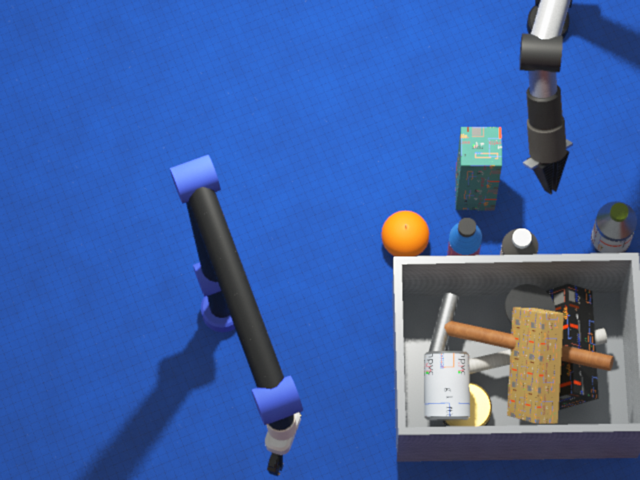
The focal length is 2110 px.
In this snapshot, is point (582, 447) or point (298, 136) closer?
point (582, 447)

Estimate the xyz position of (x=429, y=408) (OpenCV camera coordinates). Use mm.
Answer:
(177, 272, 3408)

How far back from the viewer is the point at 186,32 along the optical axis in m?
3.791

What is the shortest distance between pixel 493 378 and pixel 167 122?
0.736m

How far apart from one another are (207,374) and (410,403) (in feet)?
1.136

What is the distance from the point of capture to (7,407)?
3.552 meters

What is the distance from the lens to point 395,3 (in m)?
3.804

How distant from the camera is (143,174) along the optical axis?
12.127 ft

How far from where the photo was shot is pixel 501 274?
3.504m

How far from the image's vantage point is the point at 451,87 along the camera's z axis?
3745mm

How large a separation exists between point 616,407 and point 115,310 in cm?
86.5

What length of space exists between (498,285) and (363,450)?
35.9cm

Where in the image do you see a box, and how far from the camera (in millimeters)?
[478, 168], 3484 millimeters

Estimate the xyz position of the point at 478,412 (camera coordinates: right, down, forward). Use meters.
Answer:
(0.263, 0.286, 3.496)

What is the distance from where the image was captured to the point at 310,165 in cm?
369.7

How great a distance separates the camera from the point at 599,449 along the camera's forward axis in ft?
11.319

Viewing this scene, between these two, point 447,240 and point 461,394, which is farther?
point 447,240

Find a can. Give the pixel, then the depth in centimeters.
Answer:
(446, 385), 339.7 centimeters
